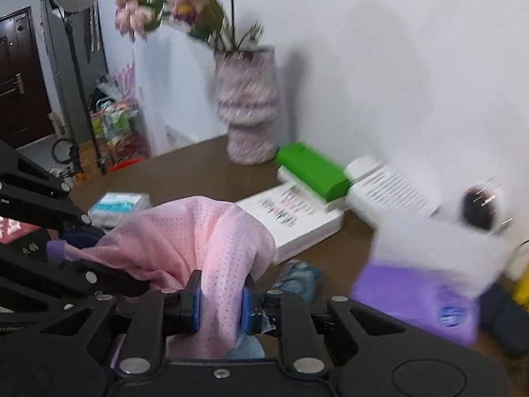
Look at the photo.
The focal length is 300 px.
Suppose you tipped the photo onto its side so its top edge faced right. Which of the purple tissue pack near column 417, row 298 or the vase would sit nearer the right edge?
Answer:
the vase
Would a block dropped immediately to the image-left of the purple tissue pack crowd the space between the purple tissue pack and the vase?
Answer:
yes
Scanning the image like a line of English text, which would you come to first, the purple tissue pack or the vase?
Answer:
the vase
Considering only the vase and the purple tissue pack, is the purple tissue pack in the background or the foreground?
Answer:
the foreground
